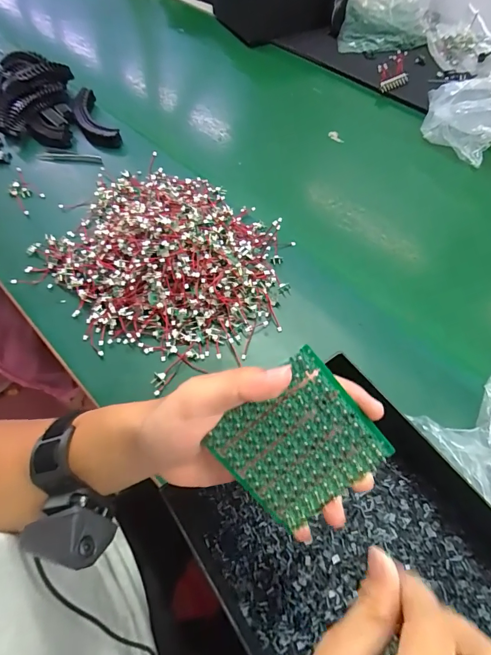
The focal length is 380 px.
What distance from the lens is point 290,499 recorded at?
240 millimetres

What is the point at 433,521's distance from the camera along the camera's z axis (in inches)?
12.36

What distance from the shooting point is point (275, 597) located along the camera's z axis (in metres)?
0.296

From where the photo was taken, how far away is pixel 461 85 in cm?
54.6

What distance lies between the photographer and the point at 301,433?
0.763 ft

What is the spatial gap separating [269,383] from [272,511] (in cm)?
9.1

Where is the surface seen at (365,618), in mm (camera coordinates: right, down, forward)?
(58, 138, 196)

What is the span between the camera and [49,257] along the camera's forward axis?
0.494 metres

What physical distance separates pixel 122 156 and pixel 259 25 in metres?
0.479

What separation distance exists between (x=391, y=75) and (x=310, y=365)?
725 millimetres

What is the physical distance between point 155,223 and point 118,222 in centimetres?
5.4

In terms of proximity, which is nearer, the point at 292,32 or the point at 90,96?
the point at 90,96

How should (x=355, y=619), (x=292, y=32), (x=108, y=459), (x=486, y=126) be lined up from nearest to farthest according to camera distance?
(x=355, y=619) < (x=108, y=459) < (x=486, y=126) < (x=292, y=32)

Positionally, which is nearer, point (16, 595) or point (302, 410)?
point (302, 410)

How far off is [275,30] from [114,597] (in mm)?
1033

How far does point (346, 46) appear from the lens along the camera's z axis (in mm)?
776

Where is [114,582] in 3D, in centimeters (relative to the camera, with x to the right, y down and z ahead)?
(-15.0, 28.8, 46.6)

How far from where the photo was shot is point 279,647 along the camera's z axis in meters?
0.286

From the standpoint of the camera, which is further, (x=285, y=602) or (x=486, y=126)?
(x=486, y=126)

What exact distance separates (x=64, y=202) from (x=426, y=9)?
0.843 metres

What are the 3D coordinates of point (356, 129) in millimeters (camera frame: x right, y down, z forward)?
(250, -450, 835)

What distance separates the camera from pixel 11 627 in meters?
0.291

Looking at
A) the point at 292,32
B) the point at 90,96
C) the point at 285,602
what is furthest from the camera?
the point at 292,32
